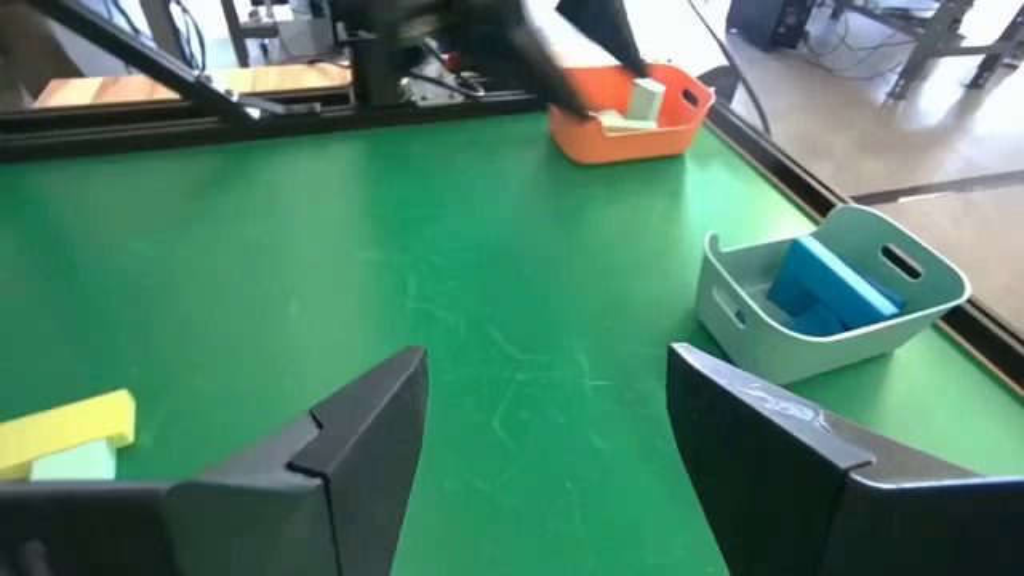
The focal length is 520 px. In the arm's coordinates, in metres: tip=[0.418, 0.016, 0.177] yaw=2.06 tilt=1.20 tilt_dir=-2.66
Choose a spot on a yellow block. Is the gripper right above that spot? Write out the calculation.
Yellow block: pixel (98, 418)
Where the gripper would land: below the image
Offset right in the image ~ -0.230 m
Offset up in the image ~ 0.089 m
Image right, in the arm's axes = (cos(yaw), sin(yaw)) = (cos(2.06), sin(2.06)) = (-0.470, 0.883)
Image up, in the arm's axes = (-sin(yaw), cos(yaw)) = (-0.883, -0.470)
Move = offset right * image right + offset up * image up = -0.230 * (-0.470, 0.883) + 0.089 * (-0.883, -0.470) = (0.030, -0.245) m
Goal = tip + move = (0.418, 0.016) + (0.030, -0.245) = (0.448, -0.229) m
Distance to move = sqrt(0.030**2 + (-0.245)**2) = 0.247 m
Lined up (within 0.02 m)? 0.247 >= 0.02, so no
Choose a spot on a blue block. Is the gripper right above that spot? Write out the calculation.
Blue block: pixel (820, 279)
Where the gripper would land: below the image
Offset right in the image ~ 0.198 m
Offset up in the image ~ 0.186 m
Image right, in the arm's axes = (cos(yaw), sin(yaw)) = (cos(2.06), sin(2.06)) = (-0.470, 0.883)
Image up, in the arm's axes = (-sin(yaw), cos(yaw)) = (-0.883, -0.470)
Move = offset right * image right + offset up * image up = 0.198 * (-0.470, 0.883) + 0.186 * (-0.883, -0.470) = (-0.257, 0.087) m
Goal = tip + move = (0.418, 0.016) + (-0.257, 0.087) = (0.161, 0.103) m
Distance to move = sqrt((-0.257)**2 + 0.087**2) = 0.271 m
Lined up (within 0.02 m)? 0.271 >= 0.02, so no
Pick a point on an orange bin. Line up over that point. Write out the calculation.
Orange bin: pixel (596, 146)
Where the gripper would land: below the image
Offset right in the image ~ 0.074 m
Offset up in the image ~ 0.377 m
Image right, in the arm's axes = (cos(yaw), sin(yaw)) = (cos(2.06), sin(2.06)) = (-0.470, 0.883)
Image up, in the arm's axes = (-sin(yaw), cos(yaw)) = (-0.883, -0.470)
Move = offset right * image right + offset up * image up = 0.074 * (-0.470, 0.883) + 0.377 * (-0.883, -0.470) = (-0.368, -0.112) m
Goal = tip + move = (0.418, 0.016) + (-0.368, -0.112) = (0.050, -0.096) m
Distance to move = sqrt((-0.368)**2 + (-0.112)**2) = 0.385 m
Already lined up (within 0.02 m)? 0.385 >= 0.02, so no
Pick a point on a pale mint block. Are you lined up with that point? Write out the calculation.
Pale mint block: pixel (87, 463)
Where the gripper would land: below the image
Offset right in the image ~ -0.222 m
Offset up in the image ~ 0.064 m
Image right, in the arm's axes = (cos(yaw), sin(yaw)) = (cos(2.06), sin(2.06)) = (-0.470, 0.883)
Image up, in the arm's axes = (-sin(yaw), cos(yaw)) = (-0.883, -0.470)
Move = offset right * image right + offset up * image up = -0.222 * (-0.470, 0.883) + 0.064 * (-0.883, -0.470) = (0.048, -0.226) m
Goal = tip + move = (0.418, 0.016) + (0.048, -0.226) = (0.466, -0.210) m
Distance to move = sqrt(0.048**2 + (-0.226)**2) = 0.231 m
Lined up (within 0.02 m)? 0.231 >= 0.02, so no
